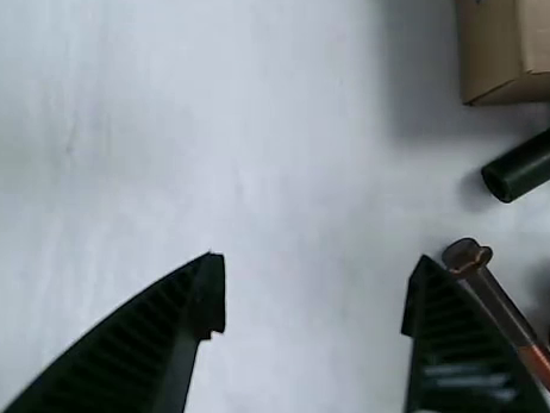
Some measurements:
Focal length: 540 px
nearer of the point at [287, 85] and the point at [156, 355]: The point at [156, 355]
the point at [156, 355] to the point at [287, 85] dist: 151 mm
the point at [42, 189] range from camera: 221 mm
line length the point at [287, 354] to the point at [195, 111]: 109 mm
